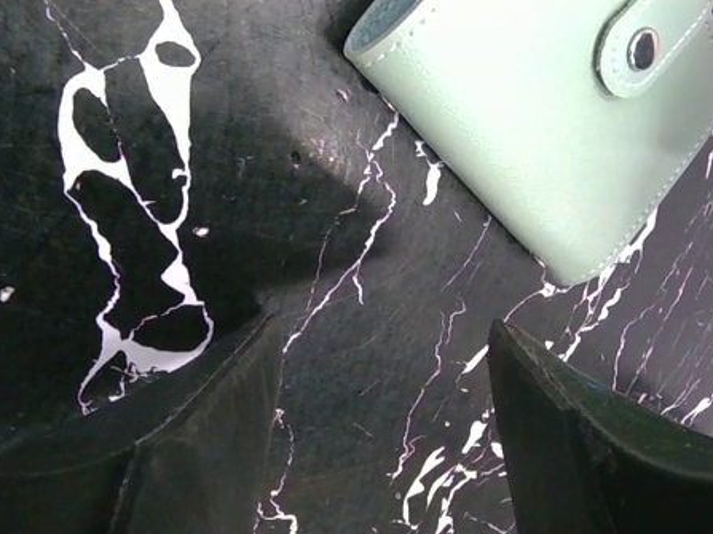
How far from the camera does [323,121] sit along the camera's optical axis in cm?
13.9

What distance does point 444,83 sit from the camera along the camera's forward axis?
0.125m

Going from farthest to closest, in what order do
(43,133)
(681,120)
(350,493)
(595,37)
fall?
(350,493)
(681,120)
(595,37)
(43,133)

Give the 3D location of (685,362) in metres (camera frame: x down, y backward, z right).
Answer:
(0.044, -0.280, 0.152)

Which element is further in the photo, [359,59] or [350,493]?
[350,493]

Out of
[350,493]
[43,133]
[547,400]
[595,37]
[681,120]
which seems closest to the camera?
[547,400]

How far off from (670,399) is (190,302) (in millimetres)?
244

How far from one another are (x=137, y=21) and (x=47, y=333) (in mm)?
66

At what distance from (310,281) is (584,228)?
7.6cm

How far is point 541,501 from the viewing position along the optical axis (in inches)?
3.80

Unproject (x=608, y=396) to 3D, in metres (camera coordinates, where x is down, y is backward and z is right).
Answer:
(0.020, -0.095, 0.039)

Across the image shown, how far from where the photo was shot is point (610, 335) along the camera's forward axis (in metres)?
0.237

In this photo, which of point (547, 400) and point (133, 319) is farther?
point (133, 319)

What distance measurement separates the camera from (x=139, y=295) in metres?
0.138

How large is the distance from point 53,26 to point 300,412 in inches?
4.48

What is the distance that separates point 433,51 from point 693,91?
0.295 ft

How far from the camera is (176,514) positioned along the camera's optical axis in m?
0.078

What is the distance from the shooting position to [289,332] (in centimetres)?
16.3

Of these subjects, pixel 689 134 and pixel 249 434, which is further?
pixel 689 134

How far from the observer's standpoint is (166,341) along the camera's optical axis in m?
0.147

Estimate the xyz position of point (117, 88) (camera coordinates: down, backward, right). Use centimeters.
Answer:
(-3.3, -11.7, -4.4)

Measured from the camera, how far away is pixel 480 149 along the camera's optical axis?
0.139 m
